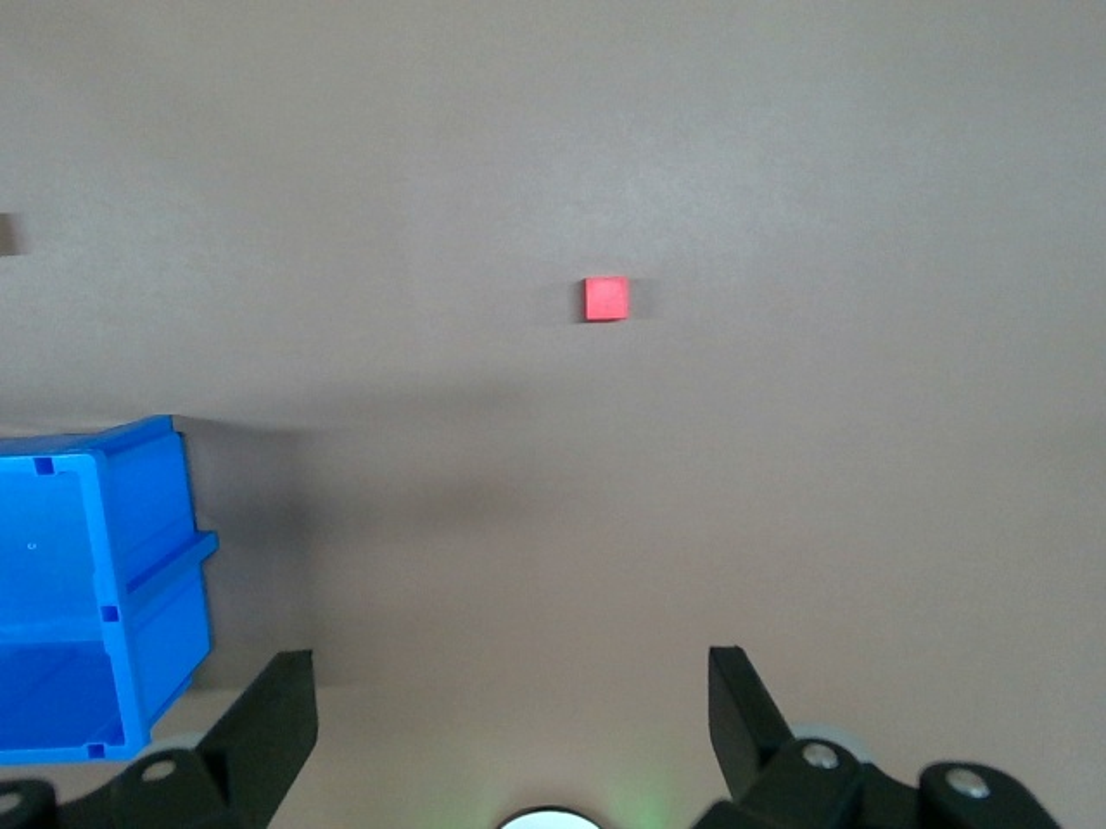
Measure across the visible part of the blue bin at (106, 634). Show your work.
Real span ≈ 25.6 cm
Edge pixels: (108, 430), (108, 759)
Span in pixels = 759 - 430 = 329 px
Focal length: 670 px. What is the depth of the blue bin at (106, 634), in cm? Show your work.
Distance from the camera = focal length × real span / span in pixels = 670 × 25.6 / 329 = 52.1 cm
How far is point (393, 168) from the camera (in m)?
0.577
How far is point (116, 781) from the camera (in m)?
0.101
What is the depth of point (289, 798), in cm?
70.0
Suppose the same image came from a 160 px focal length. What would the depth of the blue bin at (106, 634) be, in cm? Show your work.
Distance from the camera = focal length × real span / span in pixels = 160 × 25.6 / 329 = 12.4 cm
